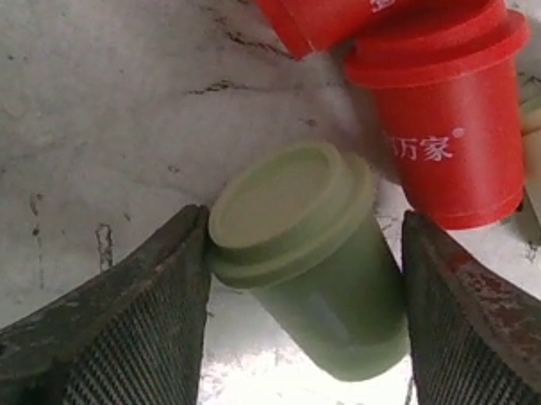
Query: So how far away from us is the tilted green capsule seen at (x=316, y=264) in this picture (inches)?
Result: 5.0 inches
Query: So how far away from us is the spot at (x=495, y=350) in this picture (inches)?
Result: 3.0 inches
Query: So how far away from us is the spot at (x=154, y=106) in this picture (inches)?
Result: 5.8 inches
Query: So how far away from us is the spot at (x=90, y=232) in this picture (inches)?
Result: 6.0 inches
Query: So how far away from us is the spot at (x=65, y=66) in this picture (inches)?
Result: 5.7 inches
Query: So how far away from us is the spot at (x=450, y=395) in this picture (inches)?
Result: 3.7 inches
